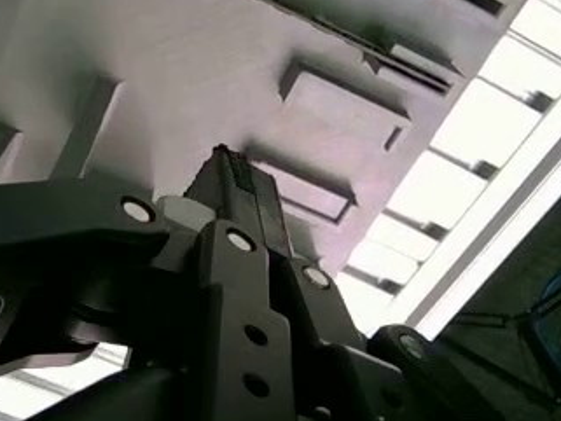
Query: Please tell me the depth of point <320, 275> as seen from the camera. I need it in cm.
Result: 13.8 cm
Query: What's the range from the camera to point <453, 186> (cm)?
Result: 36.1 cm
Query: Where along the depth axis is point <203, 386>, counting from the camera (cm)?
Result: 8.1 cm
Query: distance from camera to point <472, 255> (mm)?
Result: 384 mm
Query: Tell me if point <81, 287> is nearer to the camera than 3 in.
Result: No
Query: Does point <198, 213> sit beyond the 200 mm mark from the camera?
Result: No
